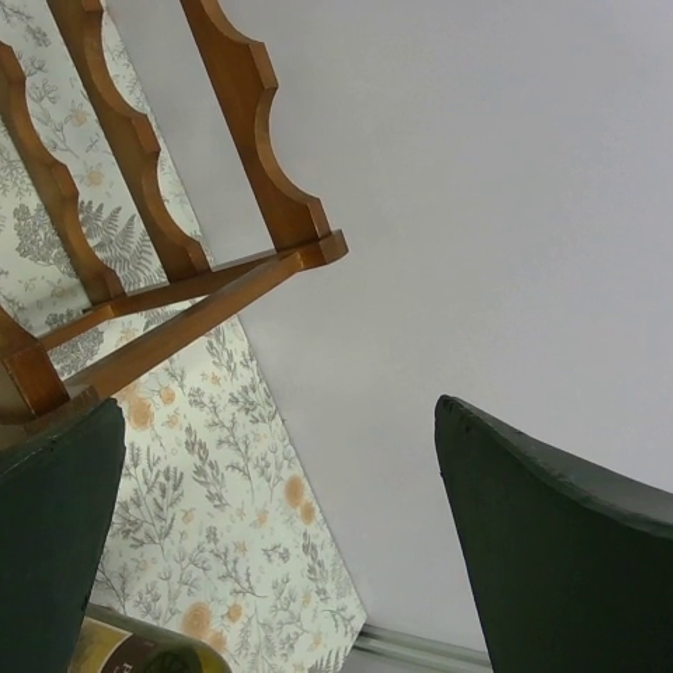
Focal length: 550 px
Q: Annotating this image, I draw a line starting at the bottle at pixel (117, 644) and ending at the gripper. Does it head left or right?
A: right
Q: If the next step is grabbing the bottle at pixel (117, 644), which way, left or right in the camera image, should the gripper head?
A: left
Q: Fill the blank with right or left so the sentence is incorrect for the camera view: 'The gripper is not to the ___ of the scalloped rail at pixel (129, 133).'
A: right
